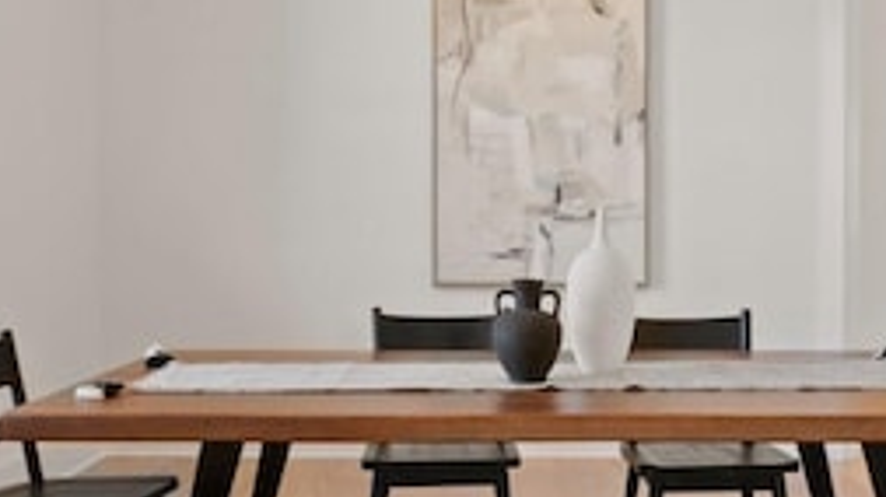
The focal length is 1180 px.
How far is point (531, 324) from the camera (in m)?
2.607
